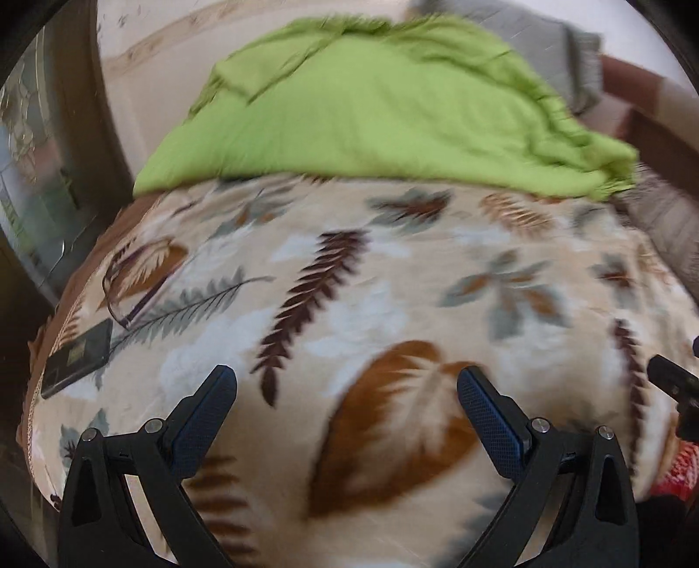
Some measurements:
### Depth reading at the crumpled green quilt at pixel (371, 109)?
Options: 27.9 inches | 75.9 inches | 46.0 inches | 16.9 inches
16.9 inches

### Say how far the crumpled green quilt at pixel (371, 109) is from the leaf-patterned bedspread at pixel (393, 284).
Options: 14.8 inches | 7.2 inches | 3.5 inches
14.8 inches

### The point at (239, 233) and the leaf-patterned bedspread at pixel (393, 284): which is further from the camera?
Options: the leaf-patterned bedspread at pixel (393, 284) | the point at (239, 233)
the point at (239, 233)

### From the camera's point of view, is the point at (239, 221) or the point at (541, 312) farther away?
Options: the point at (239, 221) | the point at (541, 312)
the point at (239, 221)

